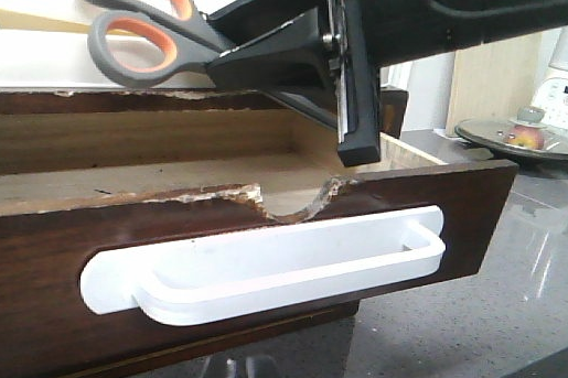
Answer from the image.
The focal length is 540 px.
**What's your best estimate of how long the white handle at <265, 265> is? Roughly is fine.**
18 centimeters.

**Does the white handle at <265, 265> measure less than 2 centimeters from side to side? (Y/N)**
N.

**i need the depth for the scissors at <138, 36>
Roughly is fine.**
30 centimeters.

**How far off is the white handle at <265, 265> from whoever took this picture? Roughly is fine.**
26 centimeters.

